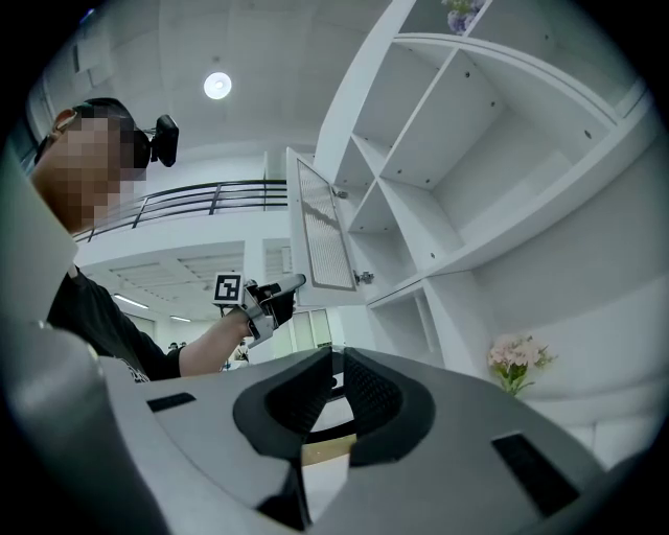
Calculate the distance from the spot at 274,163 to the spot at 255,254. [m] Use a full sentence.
In the real scene, the spot at 274,163 and the spot at 255,254 are separated by 3.091 meters, point to point.

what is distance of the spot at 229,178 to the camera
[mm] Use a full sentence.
From where the picture was taken, the spot at 229,178 is about 2802 millimeters away.

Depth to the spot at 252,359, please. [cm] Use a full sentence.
The depth of the spot at 252,359 is 137.4 centimeters.

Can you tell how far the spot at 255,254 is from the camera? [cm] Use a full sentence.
The distance from the camera to the spot at 255,254 is 176.9 centimeters.

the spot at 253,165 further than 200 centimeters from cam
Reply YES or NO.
YES

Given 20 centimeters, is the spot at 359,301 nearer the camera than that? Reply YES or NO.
NO

